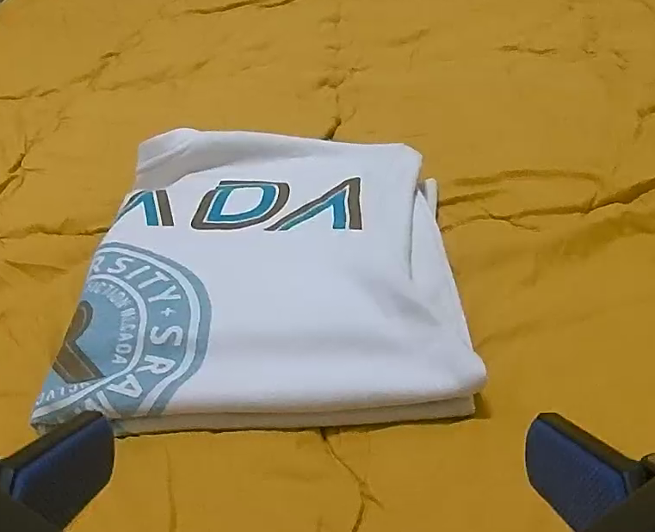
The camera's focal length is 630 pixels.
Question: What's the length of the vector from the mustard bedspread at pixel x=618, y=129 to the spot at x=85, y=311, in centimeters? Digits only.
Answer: 47.4

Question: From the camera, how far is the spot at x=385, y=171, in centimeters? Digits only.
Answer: 45.6

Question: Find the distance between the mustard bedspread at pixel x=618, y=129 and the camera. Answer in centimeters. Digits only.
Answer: 53.9

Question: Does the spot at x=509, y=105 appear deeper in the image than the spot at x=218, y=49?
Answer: no

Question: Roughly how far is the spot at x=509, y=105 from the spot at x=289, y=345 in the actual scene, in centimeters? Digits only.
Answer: 37.8

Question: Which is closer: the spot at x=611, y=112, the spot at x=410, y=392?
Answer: spot at x=410, y=392

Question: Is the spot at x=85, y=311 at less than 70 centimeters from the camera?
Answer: yes

